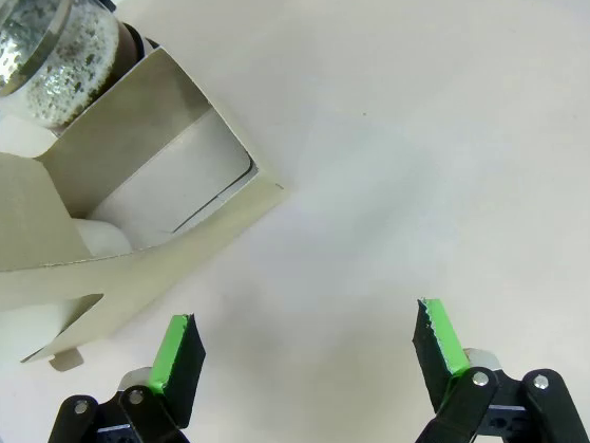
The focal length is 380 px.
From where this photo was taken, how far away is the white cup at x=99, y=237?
228 mm
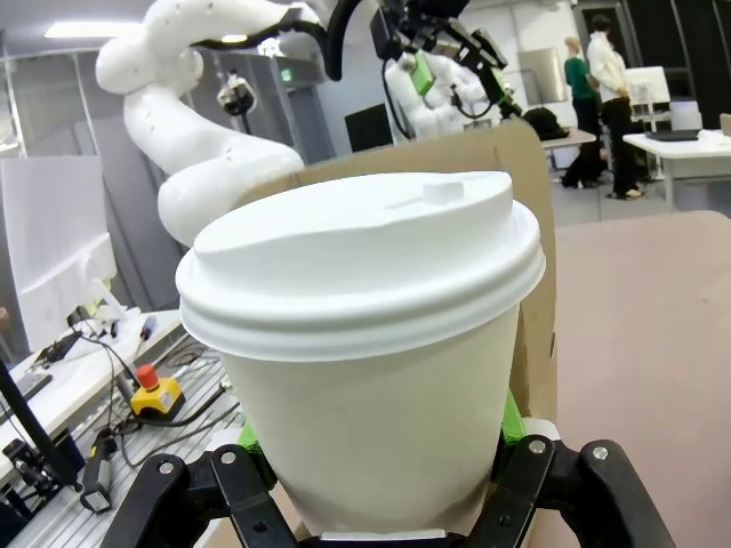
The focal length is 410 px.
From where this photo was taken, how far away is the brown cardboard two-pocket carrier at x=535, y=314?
154 mm
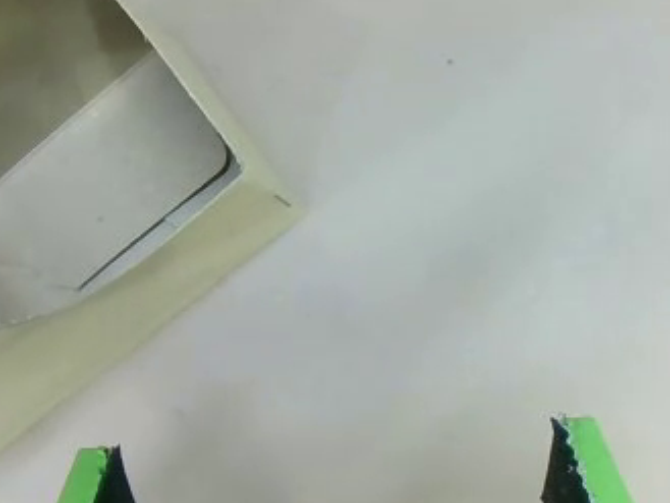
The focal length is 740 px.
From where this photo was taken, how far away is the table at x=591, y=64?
236 mm
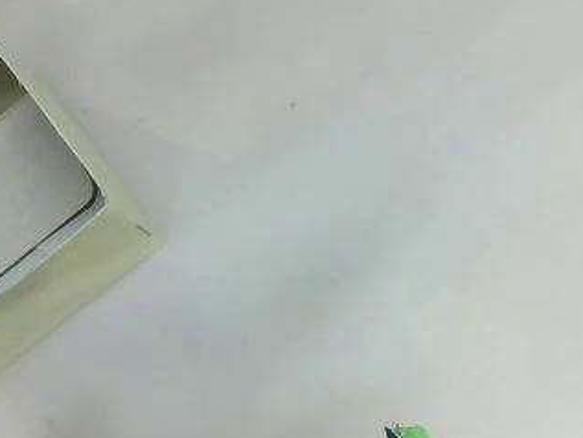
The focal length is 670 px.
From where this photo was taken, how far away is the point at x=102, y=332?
234 mm
